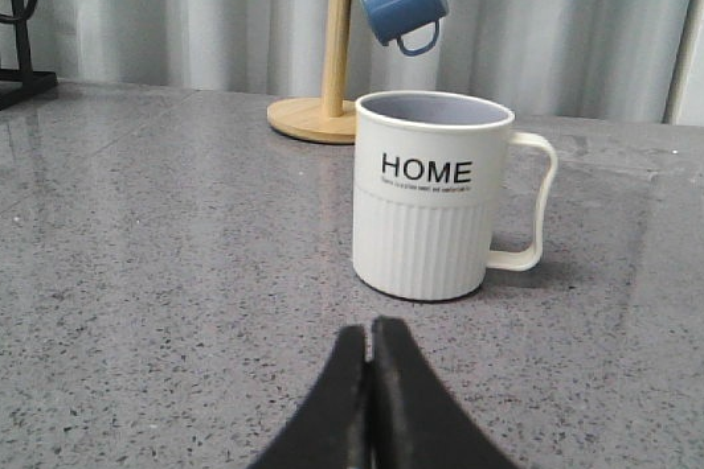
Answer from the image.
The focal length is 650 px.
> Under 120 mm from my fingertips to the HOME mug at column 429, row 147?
no
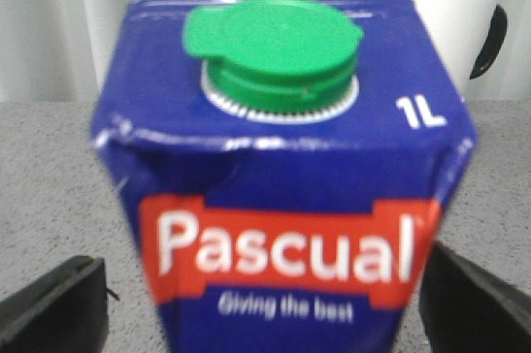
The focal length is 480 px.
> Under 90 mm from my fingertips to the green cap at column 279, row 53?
yes
